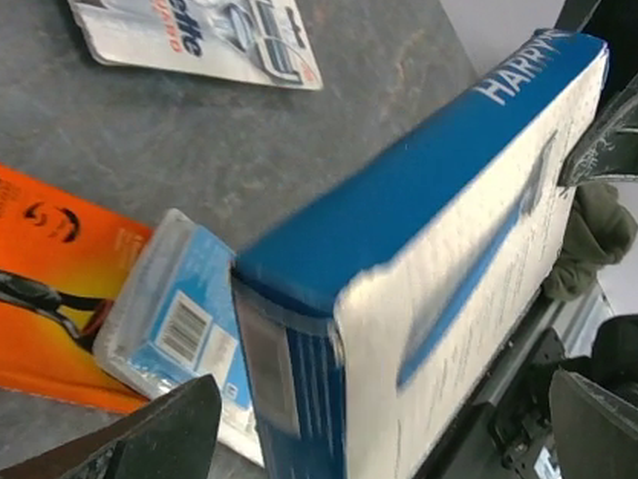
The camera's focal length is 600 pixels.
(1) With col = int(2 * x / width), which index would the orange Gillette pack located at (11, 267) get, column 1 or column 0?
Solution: column 0
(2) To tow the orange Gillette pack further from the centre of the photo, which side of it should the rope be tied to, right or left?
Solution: left
